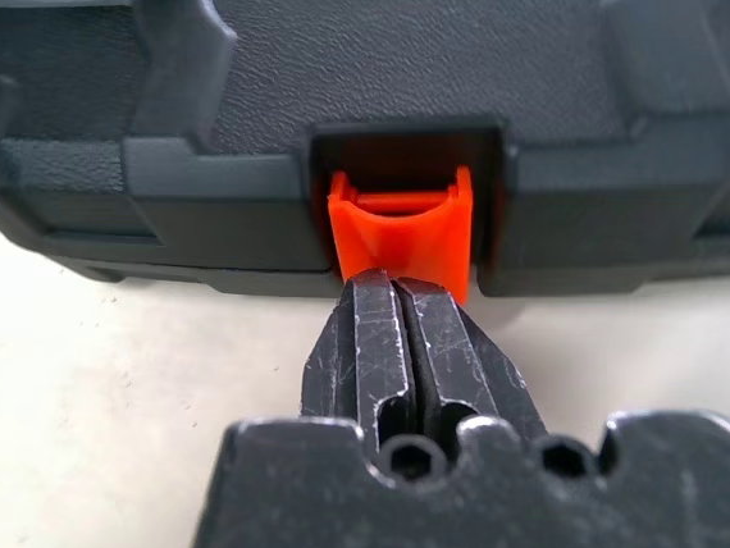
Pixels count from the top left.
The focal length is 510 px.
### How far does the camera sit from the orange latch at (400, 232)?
8.8 cm

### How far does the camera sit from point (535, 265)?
11.0 cm

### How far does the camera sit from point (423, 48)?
9.4 cm

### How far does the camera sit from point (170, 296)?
14.8 cm

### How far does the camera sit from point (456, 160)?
9.4 cm

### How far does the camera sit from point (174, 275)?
13.9 cm

